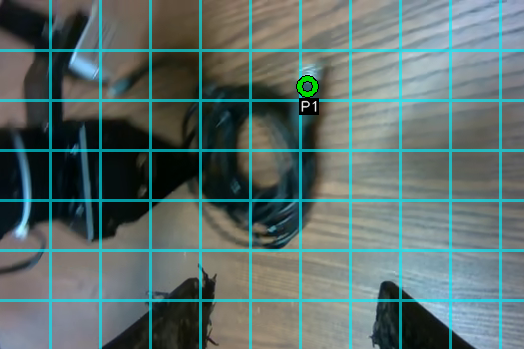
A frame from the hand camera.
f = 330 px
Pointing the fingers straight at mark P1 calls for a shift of 0.007 meters right and 0.035 meters up.
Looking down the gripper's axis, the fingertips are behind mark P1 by 0.162 meters.
